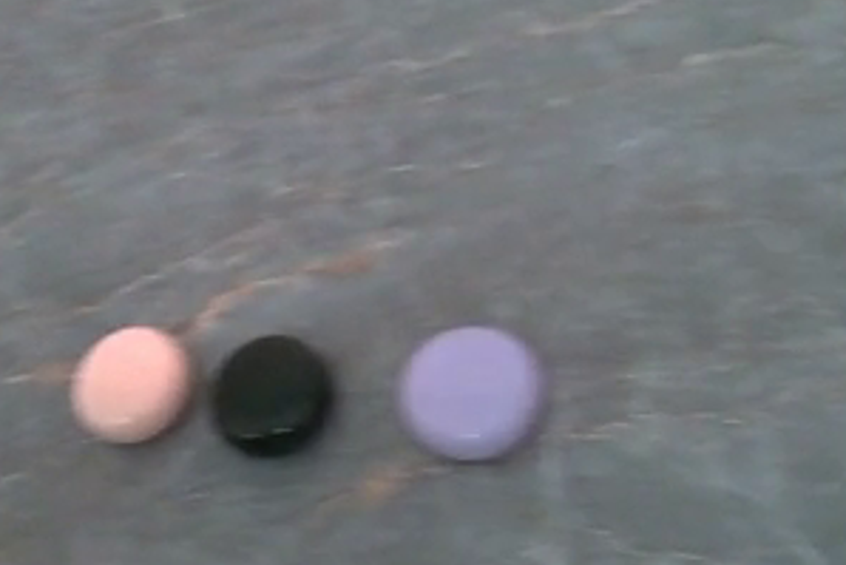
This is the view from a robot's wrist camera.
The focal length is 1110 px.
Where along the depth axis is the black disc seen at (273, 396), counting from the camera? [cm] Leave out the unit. 41.8
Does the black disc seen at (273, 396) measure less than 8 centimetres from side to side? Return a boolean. true
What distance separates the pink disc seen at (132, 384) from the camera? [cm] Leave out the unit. 44.8
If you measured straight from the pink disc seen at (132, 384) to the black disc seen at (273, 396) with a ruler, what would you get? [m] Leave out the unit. 0.064
